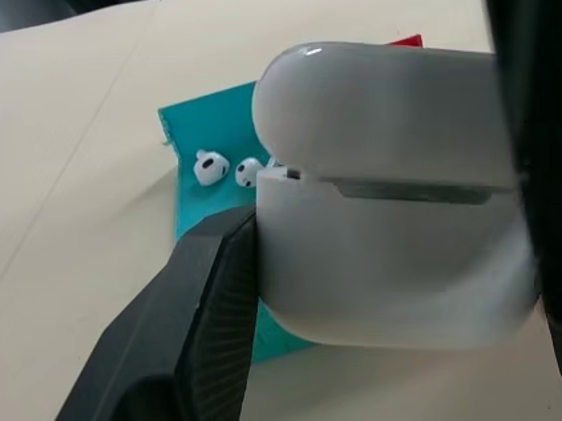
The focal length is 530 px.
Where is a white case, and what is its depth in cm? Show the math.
Position in the image: (391, 226)
Opposite edges: (389, 45), (401, 346)
Size in the image = √((401 - 389)² + (346 - 45)²) = 301 px
Physical size ≈ 4.8 cm
Depth = focal length · physical size / size in the image = 530 · 4.8 / 301 = 8.5 cm
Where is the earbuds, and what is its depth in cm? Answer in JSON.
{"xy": [222, 168], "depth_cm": 28.2}
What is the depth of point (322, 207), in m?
0.083
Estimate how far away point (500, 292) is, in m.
0.083
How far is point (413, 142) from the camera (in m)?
0.076
